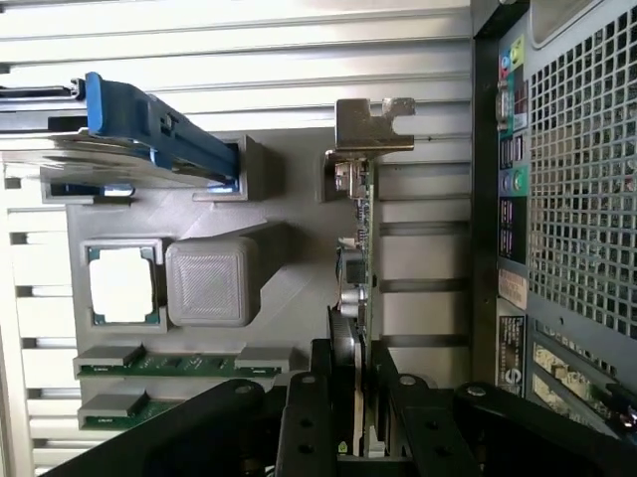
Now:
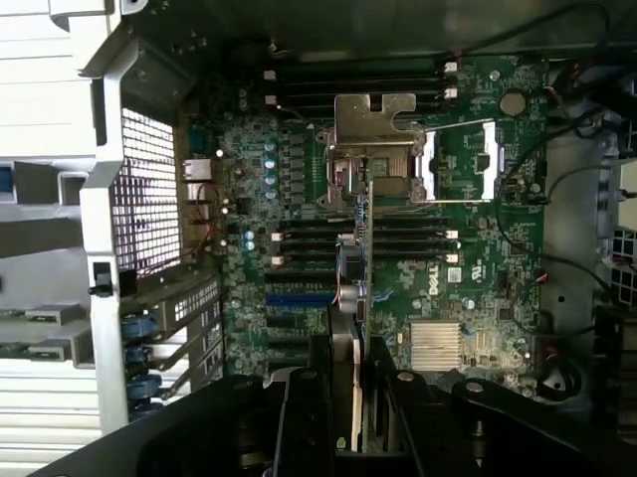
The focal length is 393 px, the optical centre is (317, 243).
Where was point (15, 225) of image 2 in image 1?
[267, 232]
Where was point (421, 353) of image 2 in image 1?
out of view
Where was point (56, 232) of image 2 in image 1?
[281, 242]
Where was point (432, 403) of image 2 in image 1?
on the gripper
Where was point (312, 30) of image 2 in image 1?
out of view
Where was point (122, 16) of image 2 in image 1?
out of view
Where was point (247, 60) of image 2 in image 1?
out of view
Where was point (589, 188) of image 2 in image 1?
out of view
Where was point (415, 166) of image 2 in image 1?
out of view
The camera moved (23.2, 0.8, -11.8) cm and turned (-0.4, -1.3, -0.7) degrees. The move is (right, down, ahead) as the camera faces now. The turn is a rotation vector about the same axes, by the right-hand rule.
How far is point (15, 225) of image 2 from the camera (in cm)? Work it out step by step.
Same point in image 1: (267, 232)
Lens distortion: small
With the camera's turn undone = (267, 232) rotated by (0.4, 1.3, 0.7) degrees = (276, 229)
Disparity in x = 276 − 15 = 261 px
Pixels from centre = 276 − 317 = -41 px
Depth = (focal length × move right − pixels from centre × move ahead) / disparity = (393 × 23.2 − (-41) × (-11.8)) / 261 = (9117.6 − 483.8) / 261 = 8633.8 / 261 = 33.1 cm
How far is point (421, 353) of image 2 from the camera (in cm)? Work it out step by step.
Same point in image 1: out of view, so can't triangulate
Depth ≈ 34.7 cm
